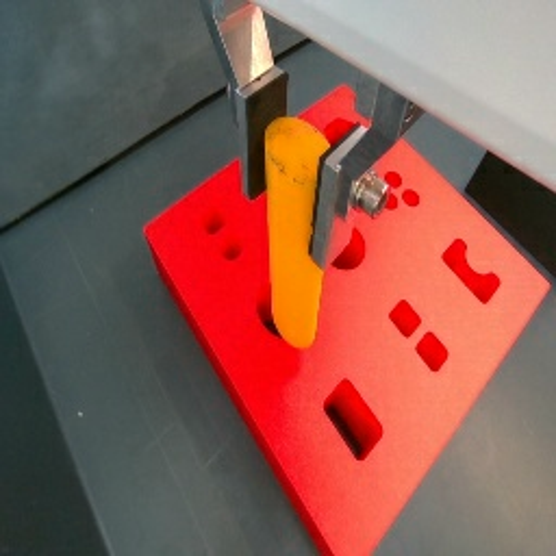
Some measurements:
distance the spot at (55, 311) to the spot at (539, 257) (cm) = 45.1
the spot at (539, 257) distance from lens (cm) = 32.8
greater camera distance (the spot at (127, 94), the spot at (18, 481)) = spot at (127, 94)
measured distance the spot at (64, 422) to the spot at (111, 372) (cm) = 4.2
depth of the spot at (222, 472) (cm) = 24.7
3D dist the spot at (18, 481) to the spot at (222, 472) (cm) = 12.4
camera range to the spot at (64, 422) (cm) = 25.6
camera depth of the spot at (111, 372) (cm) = 27.2
